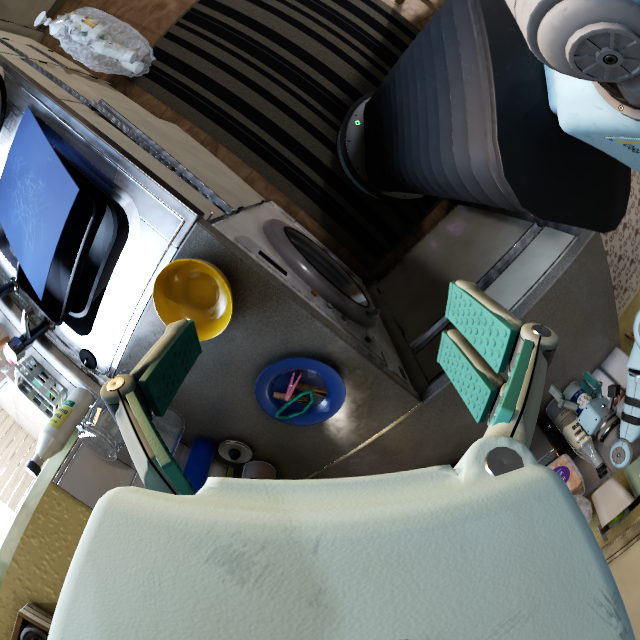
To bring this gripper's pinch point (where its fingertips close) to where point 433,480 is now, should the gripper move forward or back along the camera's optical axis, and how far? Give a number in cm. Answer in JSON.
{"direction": "back", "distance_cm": 9.2}

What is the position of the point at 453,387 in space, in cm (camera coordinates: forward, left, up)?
(60.5, -31.6, -16.0)

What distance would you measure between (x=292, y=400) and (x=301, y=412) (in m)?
0.045

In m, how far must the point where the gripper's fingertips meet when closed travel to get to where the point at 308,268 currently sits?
0.537

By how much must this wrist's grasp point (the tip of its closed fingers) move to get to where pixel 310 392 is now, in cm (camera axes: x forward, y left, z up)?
(43.3, 2.0, -14.3)

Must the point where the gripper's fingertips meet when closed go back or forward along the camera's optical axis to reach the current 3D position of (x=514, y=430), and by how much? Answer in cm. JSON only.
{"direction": "back", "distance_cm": 8.3}

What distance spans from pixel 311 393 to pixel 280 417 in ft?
0.323

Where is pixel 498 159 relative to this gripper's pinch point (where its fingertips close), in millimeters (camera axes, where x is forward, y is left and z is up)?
(106, -199, 184)

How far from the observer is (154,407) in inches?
3.51

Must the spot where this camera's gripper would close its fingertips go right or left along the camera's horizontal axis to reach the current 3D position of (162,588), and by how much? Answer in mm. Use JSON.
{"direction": "left", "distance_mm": 20}

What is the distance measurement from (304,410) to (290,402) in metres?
0.042

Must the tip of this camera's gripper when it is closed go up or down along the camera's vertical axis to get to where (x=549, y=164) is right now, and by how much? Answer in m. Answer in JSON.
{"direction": "up", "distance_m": 0.195}

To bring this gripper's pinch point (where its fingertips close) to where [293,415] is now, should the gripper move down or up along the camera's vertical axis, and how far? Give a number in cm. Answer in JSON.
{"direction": "down", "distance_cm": 20.5}

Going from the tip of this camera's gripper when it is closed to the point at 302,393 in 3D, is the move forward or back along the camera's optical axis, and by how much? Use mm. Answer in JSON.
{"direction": "forward", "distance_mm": 433}

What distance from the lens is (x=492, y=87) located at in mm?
194

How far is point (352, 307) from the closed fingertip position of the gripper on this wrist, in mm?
570

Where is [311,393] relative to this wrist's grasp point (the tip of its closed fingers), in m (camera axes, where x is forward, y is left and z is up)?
(0.435, 0.018, -0.146)

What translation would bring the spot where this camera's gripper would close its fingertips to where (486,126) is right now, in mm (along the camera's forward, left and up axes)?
(107, -196, 233)

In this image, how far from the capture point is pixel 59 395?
0.497 m

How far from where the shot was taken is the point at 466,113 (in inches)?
10.77
